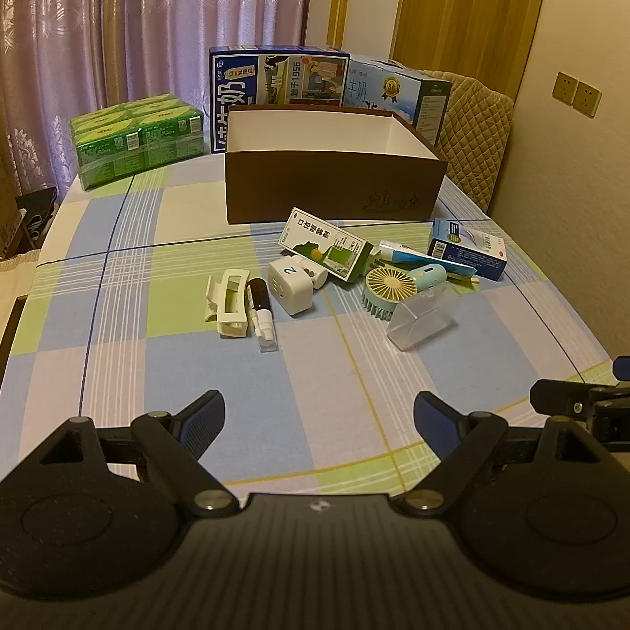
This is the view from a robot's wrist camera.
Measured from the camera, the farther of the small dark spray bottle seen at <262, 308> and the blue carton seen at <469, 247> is the blue carton.
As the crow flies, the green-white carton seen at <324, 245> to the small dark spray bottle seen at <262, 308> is 11.9 cm.
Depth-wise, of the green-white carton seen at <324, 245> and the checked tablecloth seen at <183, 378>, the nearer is the checked tablecloth.
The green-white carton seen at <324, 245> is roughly 5.2 cm across.
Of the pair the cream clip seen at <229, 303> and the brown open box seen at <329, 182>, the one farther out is the brown open box.
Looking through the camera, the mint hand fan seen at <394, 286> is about 41.9 cm away.
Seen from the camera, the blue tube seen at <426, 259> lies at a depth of 47.4 cm.
